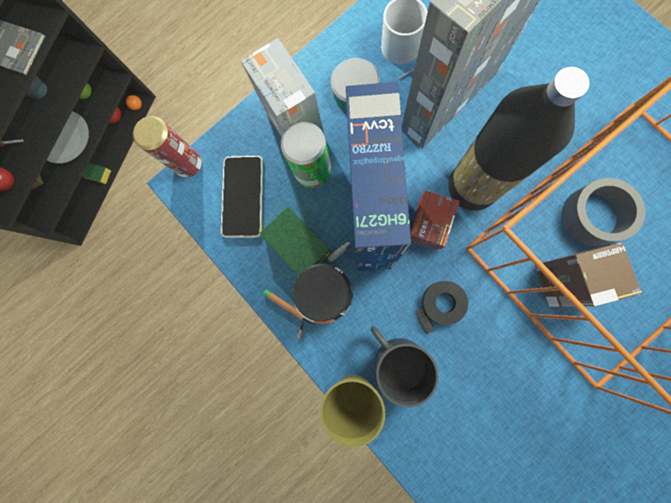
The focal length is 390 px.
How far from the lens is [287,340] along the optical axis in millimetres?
647

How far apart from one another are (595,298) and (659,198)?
0.918 ft

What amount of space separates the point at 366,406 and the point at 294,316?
186 mm

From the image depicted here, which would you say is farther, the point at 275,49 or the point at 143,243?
the point at 143,243

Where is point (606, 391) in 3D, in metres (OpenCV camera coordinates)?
(0.403, 0.207, 0.573)

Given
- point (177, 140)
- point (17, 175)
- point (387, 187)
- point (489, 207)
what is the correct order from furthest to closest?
point (17, 175)
point (489, 207)
point (177, 140)
point (387, 187)

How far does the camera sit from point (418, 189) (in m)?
0.668

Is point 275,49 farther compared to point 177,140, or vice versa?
point 177,140

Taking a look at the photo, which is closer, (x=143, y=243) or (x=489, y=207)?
(x=489, y=207)

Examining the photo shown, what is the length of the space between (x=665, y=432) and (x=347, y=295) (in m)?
0.535

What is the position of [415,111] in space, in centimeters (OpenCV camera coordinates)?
(12.3, -21.5, 59.3)

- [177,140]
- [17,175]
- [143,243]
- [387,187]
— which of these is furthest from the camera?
[143,243]

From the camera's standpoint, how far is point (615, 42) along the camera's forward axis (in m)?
0.681

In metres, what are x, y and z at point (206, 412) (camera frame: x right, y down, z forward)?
(-0.503, 0.631, 1.506)

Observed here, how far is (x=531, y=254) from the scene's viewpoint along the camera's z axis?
468 mm

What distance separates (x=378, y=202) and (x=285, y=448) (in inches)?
53.51

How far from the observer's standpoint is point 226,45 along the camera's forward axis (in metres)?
1.720

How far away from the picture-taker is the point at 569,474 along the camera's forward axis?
591 mm

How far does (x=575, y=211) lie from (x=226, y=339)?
1308 millimetres

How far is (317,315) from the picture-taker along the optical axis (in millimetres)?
546

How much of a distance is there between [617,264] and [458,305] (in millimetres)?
218

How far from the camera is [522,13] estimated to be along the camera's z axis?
1.652 feet

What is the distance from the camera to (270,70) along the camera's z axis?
1.800ft
